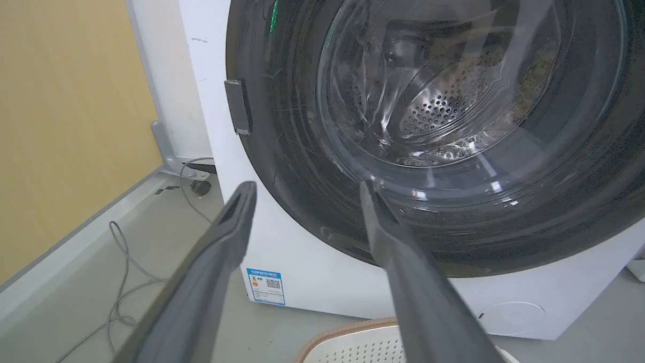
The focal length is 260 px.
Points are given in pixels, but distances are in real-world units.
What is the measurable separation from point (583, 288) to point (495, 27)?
426 millimetres

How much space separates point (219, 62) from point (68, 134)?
657 mm

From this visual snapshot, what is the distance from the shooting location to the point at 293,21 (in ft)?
0.831

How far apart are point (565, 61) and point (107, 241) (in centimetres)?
109.9

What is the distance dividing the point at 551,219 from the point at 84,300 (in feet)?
3.071

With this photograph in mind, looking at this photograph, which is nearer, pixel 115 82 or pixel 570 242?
pixel 570 242

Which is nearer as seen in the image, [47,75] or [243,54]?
[243,54]

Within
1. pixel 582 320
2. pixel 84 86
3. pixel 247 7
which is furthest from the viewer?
pixel 84 86

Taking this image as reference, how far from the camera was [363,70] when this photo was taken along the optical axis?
1.029ft

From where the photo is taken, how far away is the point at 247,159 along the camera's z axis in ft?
1.178

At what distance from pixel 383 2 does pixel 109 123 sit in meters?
0.862

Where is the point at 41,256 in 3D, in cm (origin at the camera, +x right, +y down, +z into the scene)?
(-72.1, 19.5, 61.4)

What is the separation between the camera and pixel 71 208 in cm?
67.6

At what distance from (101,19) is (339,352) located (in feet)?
3.315

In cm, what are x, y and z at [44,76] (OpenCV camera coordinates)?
(-67.5, -25.5, 56.5)

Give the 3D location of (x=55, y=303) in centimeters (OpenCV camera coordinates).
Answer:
(-65.3, 30.2, 58.9)

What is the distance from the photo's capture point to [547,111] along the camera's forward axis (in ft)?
1.027

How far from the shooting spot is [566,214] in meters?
0.305

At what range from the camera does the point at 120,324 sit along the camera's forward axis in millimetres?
554

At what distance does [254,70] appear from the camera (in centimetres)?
26.8

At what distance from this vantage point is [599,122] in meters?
0.275

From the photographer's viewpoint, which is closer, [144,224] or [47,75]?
[47,75]

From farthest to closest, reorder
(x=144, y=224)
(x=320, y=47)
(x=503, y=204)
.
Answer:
(x=144, y=224) → (x=503, y=204) → (x=320, y=47)
